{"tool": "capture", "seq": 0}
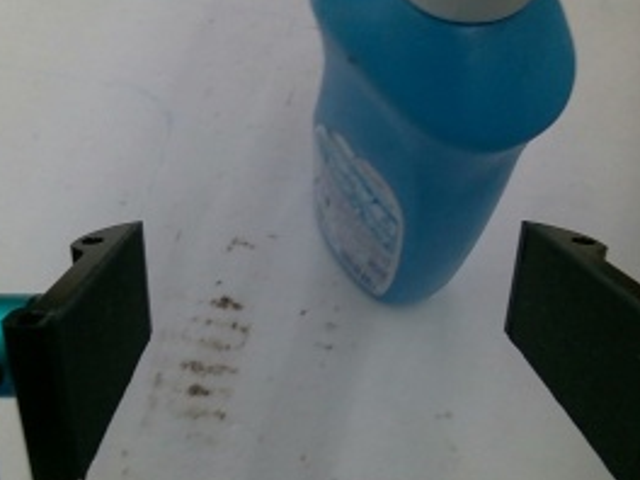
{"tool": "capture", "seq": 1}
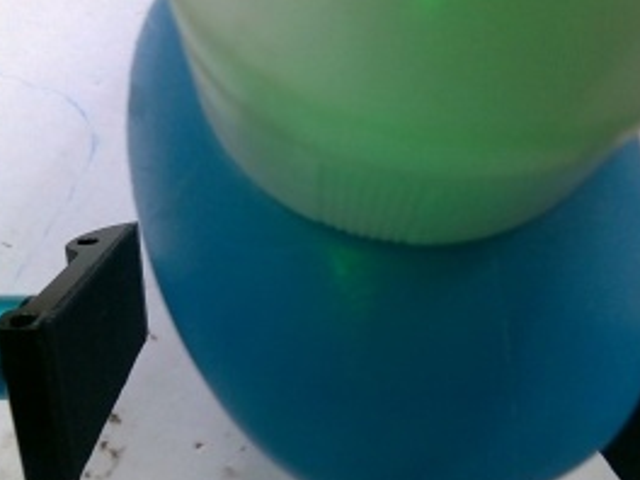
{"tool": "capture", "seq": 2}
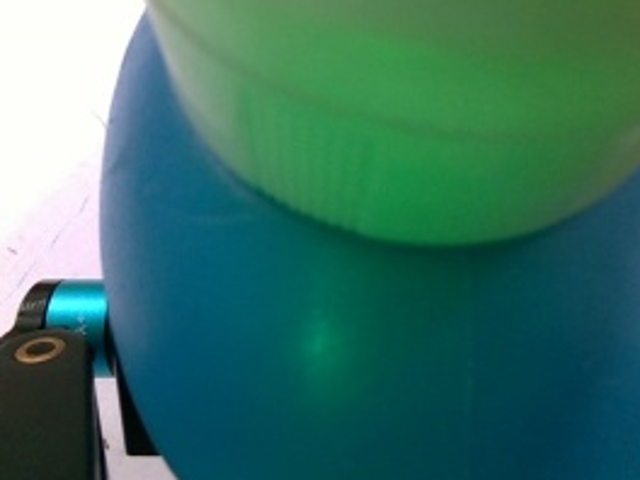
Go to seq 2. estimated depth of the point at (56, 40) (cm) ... 26.4
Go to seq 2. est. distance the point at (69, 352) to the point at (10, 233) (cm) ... 17.8
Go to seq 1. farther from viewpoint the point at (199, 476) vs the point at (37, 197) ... point at (37, 197)
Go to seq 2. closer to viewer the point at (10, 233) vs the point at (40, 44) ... point at (10, 233)
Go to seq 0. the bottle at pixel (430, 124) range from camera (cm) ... 13.2
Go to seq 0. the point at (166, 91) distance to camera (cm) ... 31.7
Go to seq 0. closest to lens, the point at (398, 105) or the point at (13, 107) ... point at (398, 105)
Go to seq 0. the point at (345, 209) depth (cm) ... 20.7
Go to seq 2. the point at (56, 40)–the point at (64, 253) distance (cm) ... 12.4
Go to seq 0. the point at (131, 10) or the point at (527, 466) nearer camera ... point at (527, 466)
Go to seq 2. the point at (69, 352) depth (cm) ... 6.9
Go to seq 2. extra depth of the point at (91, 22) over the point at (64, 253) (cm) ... 5.6
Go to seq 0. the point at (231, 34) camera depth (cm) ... 33.3
